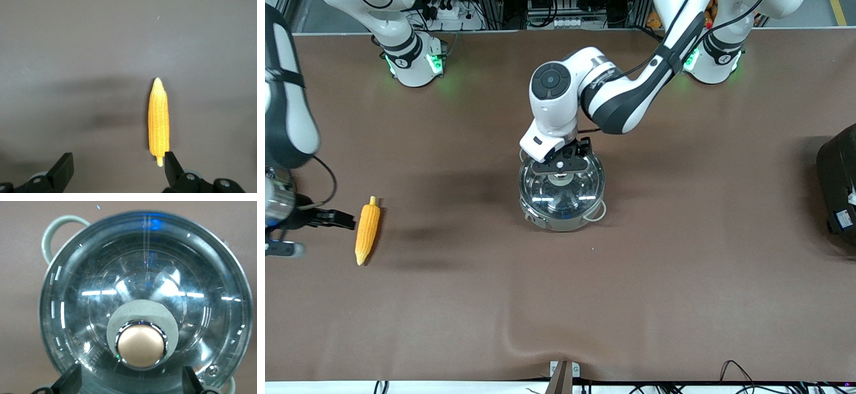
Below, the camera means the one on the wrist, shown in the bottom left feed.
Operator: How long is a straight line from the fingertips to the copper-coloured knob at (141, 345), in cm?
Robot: Around 4.5 centimetres to the copper-coloured knob at (141, 345).
